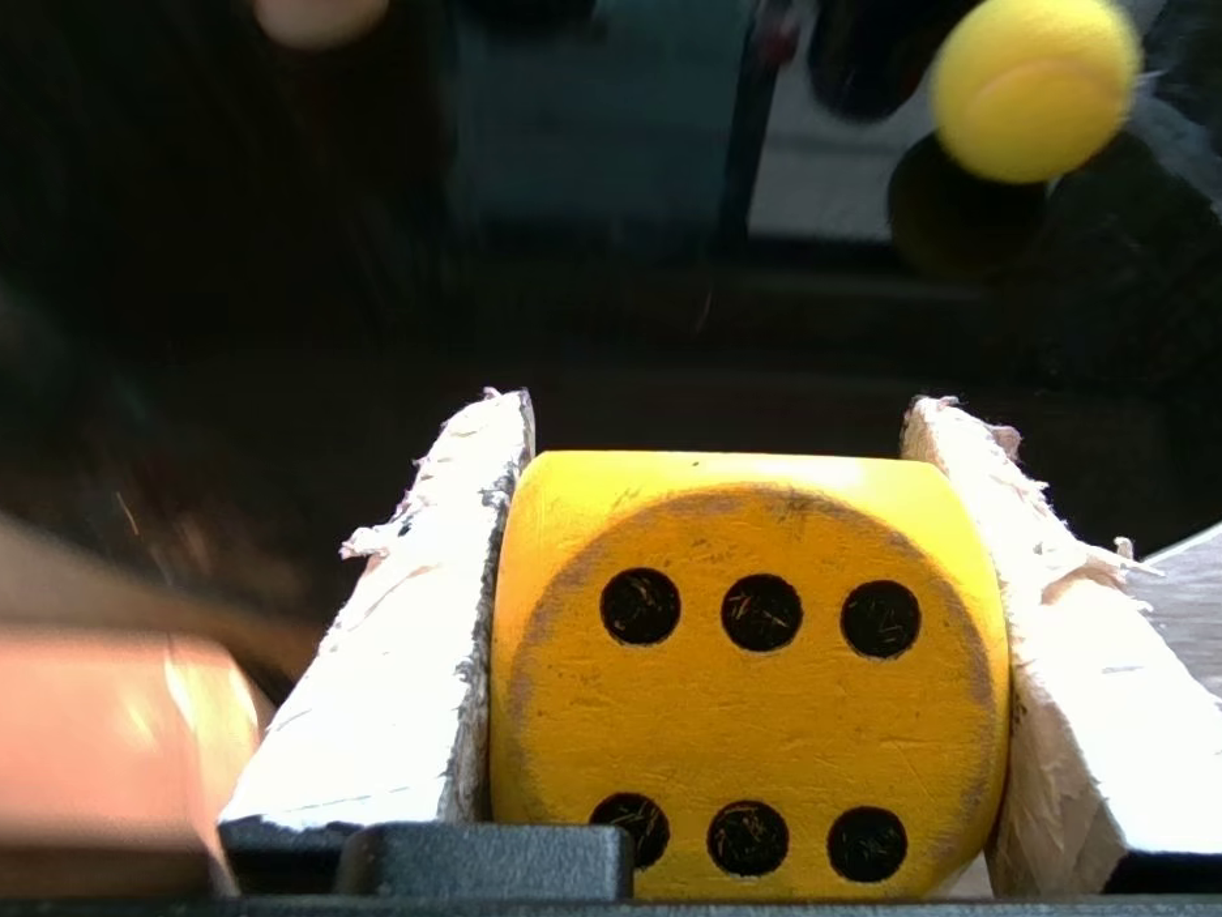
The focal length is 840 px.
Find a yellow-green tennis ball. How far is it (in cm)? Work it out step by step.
Location: (1038, 60)
Edges: (931, 92), (1133, 92)
Size in the image = 1133 - 931 = 202 px
Actual size ~ 6.7 cm
Distance from the camera = focal length * actual size / size in the image = 840 * 6.7 / 202 = 27.9 cm
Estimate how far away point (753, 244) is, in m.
0.315
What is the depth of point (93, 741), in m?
0.415
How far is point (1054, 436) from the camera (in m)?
0.290
